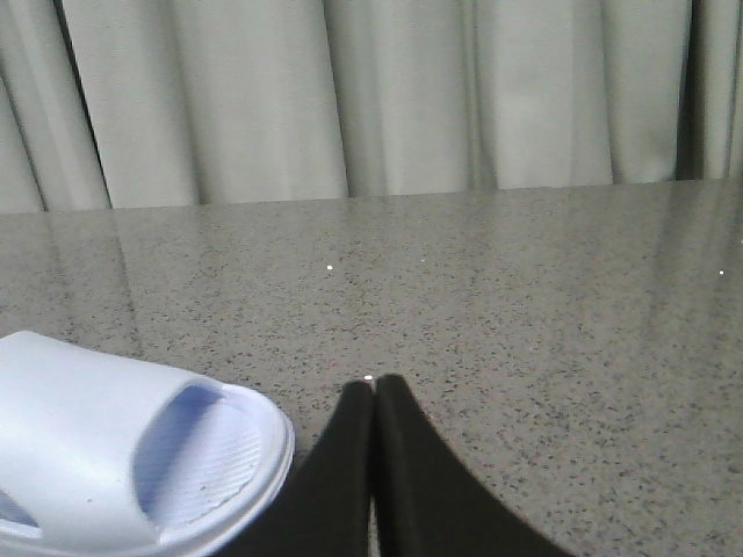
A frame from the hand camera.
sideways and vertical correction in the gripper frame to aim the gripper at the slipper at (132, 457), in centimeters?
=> left: 8.0cm and down: 5.5cm
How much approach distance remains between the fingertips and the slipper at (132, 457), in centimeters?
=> about 5.8cm
